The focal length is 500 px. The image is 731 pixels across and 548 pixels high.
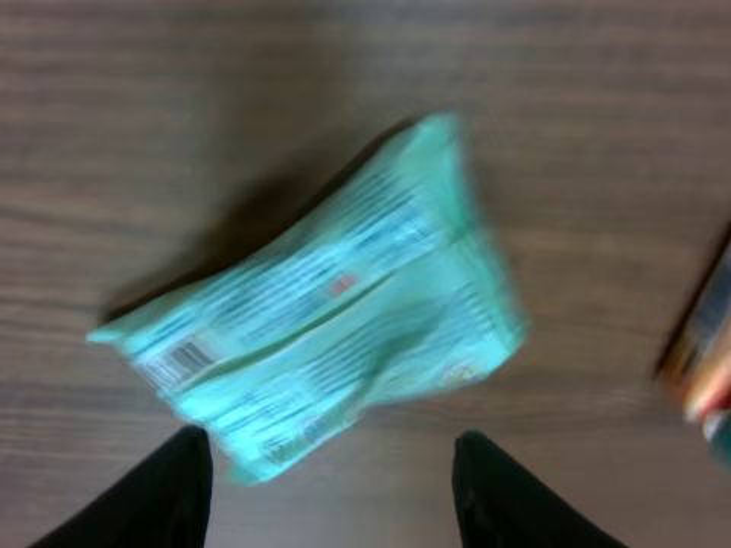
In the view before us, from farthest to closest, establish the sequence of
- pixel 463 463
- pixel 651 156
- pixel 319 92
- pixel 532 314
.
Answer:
pixel 532 314, pixel 651 156, pixel 319 92, pixel 463 463

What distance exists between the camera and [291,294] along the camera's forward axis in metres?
0.150

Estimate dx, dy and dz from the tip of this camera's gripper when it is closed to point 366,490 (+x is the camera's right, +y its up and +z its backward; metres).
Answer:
(0.006, -0.058, -0.117)

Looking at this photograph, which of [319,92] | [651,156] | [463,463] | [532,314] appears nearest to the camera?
[463,463]

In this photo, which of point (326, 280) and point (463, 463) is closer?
point (463, 463)

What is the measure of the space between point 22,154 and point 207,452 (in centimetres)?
10.7

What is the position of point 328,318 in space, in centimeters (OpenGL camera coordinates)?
(-1.2, -1.4, -15.5)

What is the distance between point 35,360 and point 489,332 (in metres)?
0.156

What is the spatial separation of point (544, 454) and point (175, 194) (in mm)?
182

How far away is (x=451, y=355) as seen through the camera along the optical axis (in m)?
0.170

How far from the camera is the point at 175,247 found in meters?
0.154

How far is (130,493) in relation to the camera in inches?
2.53

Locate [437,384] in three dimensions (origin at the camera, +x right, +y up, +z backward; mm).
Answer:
(26, -40, -180)

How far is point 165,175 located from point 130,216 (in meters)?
0.018

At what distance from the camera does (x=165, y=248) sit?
0.505ft

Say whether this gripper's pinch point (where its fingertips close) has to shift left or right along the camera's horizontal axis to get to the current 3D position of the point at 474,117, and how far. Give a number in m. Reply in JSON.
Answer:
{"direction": "right", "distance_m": 0.038}

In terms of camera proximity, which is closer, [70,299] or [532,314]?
[70,299]

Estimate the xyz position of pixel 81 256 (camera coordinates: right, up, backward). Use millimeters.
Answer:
(-90, 6, -151)

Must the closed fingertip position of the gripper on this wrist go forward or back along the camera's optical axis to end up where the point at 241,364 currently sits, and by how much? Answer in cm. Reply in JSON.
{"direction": "forward", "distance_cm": 6.1}

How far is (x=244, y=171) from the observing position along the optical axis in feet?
0.483

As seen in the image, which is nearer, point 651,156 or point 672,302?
point 651,156

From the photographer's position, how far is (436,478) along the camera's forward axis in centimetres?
21.4

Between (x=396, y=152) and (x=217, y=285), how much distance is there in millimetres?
67

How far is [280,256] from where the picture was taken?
0.484ft

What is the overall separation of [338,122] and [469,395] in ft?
0.381

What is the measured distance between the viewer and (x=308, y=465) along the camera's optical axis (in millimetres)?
201

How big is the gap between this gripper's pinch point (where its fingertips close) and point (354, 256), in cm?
6.7
